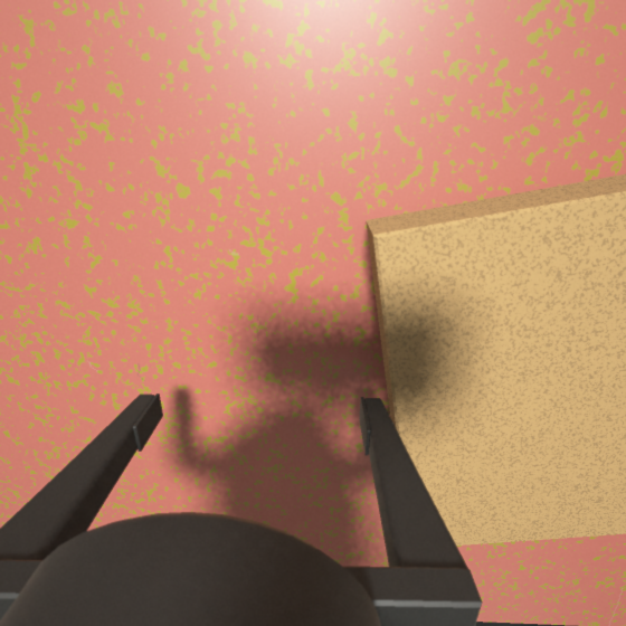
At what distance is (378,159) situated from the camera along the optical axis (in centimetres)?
10.2

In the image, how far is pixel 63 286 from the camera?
0.123m

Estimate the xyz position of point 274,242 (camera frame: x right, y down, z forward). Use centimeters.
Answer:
(-1.2, -2.2, 11.3)

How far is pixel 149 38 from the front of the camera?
93 mm

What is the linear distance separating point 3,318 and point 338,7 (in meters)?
0.145

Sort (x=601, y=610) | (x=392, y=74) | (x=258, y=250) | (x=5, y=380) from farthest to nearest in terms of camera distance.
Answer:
(x=601, y=610), (x=5, y=380), (x=258, y=250), (x=392, y=74)

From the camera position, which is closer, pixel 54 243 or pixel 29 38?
pixel 29 38

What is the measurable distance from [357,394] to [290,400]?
26 millimetres

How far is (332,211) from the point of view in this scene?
10.9 cm

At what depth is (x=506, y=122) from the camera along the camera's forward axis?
0.097m

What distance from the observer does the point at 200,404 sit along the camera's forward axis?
0.140 meters

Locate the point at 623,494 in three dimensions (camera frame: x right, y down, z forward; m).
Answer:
(0.102, 0.060, 0.119)

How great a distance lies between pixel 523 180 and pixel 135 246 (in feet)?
0.388

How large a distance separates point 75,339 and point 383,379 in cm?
11.3

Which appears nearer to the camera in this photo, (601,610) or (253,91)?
(253,91)

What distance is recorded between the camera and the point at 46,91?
0.326ft

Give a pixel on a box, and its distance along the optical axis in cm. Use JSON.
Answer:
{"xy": [511, 358], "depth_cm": 10.0}

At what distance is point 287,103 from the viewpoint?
0.098 metres
